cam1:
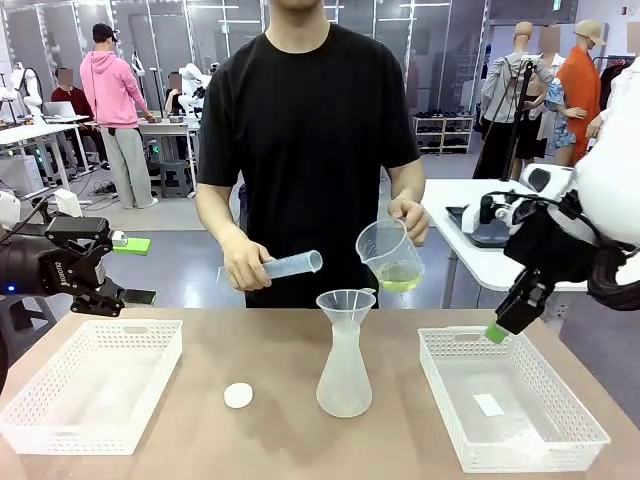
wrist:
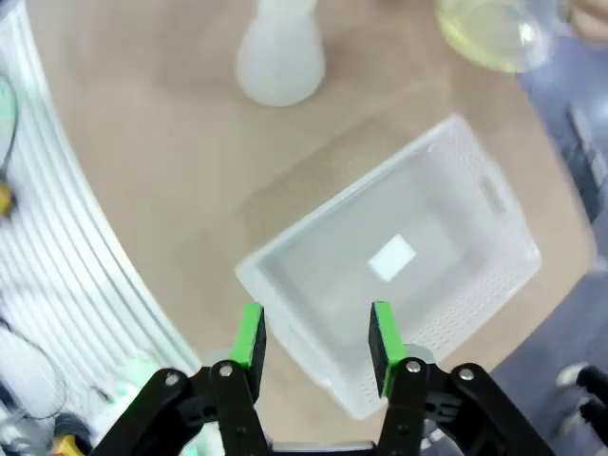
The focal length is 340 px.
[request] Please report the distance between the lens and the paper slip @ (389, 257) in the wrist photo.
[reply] Approximately 40.9 centimeters.
